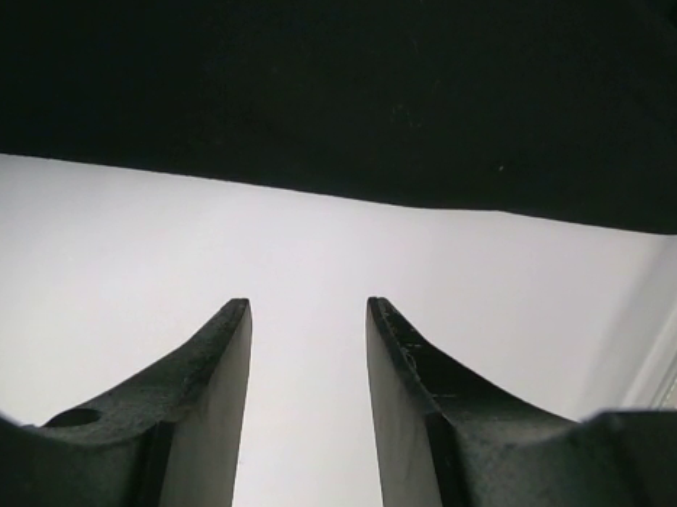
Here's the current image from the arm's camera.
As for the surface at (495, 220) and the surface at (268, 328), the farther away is the surface at (495, 220).
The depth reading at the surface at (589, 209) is 33.8 cm.
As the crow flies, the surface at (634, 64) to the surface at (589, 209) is 8.3 cm.
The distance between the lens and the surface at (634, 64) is 29.8 cm.
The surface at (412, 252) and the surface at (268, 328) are 7.8 cm apart.
